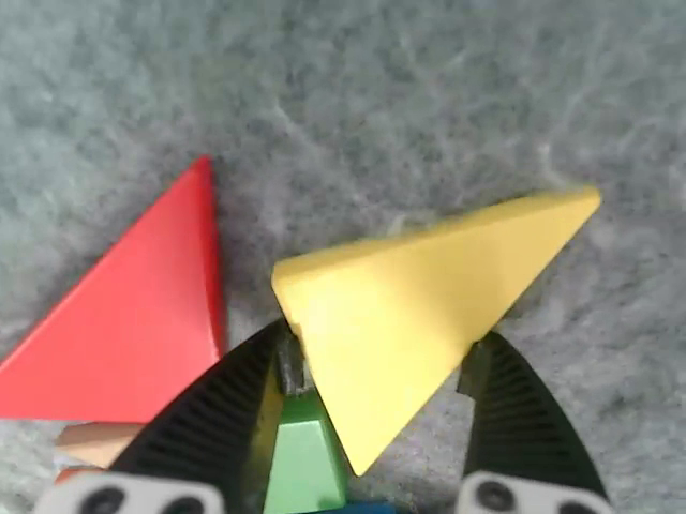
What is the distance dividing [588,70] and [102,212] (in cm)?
10.1

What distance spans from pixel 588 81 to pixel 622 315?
56 millimetres

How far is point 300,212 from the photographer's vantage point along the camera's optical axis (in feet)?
0.338

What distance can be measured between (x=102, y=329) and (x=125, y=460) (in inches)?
1.66

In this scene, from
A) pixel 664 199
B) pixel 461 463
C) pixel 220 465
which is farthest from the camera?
pixel 461 463

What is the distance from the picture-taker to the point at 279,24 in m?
0.086

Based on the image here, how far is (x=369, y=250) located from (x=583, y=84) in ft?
0.168

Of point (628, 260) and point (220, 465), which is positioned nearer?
point (220, 465)

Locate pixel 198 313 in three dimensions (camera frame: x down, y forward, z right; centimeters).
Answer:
(1.3, 11.0, -3.5)

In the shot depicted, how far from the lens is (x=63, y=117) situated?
9.4cm

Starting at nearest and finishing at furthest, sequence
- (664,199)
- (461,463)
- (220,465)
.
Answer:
(220,465) → (664,199) → (461,463)

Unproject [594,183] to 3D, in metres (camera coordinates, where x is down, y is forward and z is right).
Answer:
(-0.015, 0.099, 0.049)

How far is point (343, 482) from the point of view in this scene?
14.1 cm

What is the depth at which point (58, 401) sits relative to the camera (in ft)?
0.395

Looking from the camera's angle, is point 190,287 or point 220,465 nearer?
point 220,465

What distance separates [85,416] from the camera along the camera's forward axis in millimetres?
123

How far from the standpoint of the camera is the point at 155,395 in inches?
4.75

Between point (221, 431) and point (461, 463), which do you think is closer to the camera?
point (221, 431)

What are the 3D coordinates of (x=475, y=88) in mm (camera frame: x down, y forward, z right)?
(-32, 91, 23)

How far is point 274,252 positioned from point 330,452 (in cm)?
5.9

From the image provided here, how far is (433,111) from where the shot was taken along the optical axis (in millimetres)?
93

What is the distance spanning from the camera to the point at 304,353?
11.1 cm

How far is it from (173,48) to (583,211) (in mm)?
85
